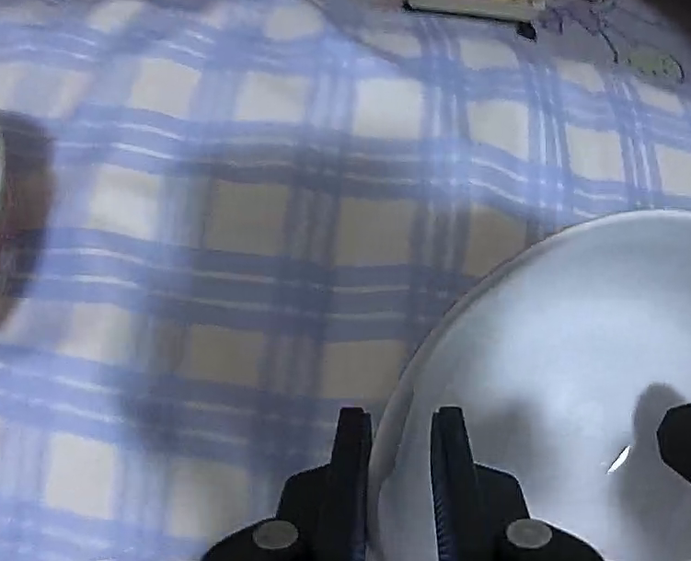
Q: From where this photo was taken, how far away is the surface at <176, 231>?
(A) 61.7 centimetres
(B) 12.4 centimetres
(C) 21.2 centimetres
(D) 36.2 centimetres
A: C
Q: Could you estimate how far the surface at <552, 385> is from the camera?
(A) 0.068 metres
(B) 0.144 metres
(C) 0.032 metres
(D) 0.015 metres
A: B
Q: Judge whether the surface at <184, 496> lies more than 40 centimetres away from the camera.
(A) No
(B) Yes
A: A
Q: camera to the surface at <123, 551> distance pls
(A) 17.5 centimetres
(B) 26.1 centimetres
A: A
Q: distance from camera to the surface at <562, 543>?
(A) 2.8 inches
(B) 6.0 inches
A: A
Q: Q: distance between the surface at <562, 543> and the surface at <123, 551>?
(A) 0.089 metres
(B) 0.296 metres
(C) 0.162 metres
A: C
